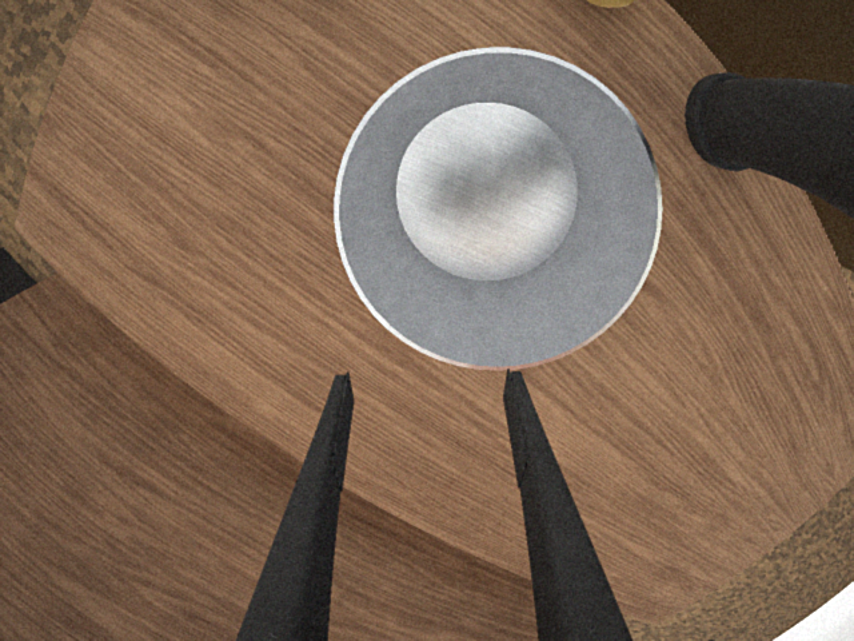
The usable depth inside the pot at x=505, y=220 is 4.4 in.
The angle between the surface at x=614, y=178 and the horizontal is 78°.
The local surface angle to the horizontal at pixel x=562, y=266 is 72°.
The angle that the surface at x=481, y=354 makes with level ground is 87°.
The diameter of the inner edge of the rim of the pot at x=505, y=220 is 7.7 in.
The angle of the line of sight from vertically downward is 25°.
